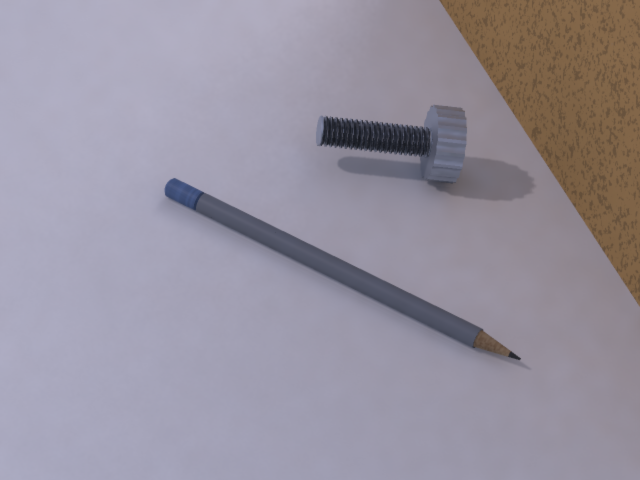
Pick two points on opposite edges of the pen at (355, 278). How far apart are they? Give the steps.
Actual size ≈ 14.3 cm
Edge pixels: (166, 185), (520, 359)
Size in pixels = √((520 - 166)² + (359 - 185)²) = 394 px
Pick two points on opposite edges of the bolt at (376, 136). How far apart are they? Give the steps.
Actual size ≈ 5.6 cm
Edge pixels: (316, 130), (465, 146)
Size in pixels = √((465 - 316)² + (146 - 130)²) = 150 px
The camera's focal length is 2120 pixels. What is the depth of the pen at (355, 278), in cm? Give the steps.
Distance from the camera = focal length × actual size / size in pixels = 2120 × 14.3 / 394 = 76.9 cm
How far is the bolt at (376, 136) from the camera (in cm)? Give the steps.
Distance from the camera = focal length × actual size / size in pixels = 2120 × 5.6 / 150 = 79.1 cm
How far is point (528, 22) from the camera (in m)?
0.844
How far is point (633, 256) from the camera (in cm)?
76.5
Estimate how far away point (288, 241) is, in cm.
74.3
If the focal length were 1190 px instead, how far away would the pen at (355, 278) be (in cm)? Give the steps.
Distance from the camera = focal length × actual size / size in pixels = 1190 × 14.3 / 394 = 43.2 cm
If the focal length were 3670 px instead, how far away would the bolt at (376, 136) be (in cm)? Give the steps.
Distance from the camera = focal length × actual size / size in pixels = 3670 × 5.6 / 150 = 137.0 cm
